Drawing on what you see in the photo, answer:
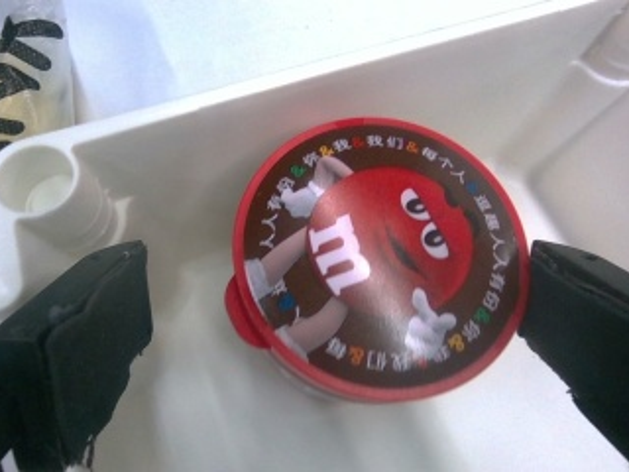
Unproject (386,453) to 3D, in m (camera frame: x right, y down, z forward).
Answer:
(0.024, 0.073, 0.145)

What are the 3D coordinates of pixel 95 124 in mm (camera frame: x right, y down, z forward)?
(-47, -24, 90)

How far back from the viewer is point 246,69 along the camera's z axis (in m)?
0.199

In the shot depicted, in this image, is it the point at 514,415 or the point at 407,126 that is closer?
the point at 407,126

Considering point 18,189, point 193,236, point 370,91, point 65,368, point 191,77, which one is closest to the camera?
point 65,368

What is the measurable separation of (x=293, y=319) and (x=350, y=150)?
1.59 inches

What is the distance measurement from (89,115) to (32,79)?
0.050 metres

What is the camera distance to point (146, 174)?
105 millimetres

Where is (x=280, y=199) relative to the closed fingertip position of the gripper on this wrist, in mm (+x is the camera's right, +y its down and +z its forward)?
(-12, -14, -20)

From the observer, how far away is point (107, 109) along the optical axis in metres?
0.183

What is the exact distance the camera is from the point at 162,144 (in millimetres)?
98

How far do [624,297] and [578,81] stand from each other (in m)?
0.106

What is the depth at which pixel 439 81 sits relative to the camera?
0.398 feet

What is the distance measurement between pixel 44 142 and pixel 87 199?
0.047ft

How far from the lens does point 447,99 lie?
0.132 meters

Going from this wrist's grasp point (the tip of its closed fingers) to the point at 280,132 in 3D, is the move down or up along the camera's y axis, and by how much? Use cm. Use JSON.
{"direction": "up", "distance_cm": 3.4}

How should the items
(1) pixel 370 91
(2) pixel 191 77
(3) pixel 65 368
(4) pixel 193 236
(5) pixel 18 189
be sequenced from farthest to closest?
(2) pixel 191 77 → (4) pixel 193 236 → (1) pixel 370 91 → (5) pixel 18 189 → (3) pixel 65 368

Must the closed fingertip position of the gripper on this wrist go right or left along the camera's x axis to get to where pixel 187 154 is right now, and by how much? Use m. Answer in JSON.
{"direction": "left", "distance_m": 0.036}

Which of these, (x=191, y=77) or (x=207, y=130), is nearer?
(x=207, y=130)

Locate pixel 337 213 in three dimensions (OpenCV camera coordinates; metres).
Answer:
(0.005, -0.005, 0.091)

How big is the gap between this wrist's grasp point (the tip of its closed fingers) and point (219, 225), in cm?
4.9

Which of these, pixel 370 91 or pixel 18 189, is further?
pixel 370 91

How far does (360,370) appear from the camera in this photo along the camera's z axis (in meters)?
0.082

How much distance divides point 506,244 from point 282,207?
1.92 inches

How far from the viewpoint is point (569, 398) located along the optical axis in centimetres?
15.8

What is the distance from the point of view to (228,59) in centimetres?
20.0

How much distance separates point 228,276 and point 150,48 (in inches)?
4.70
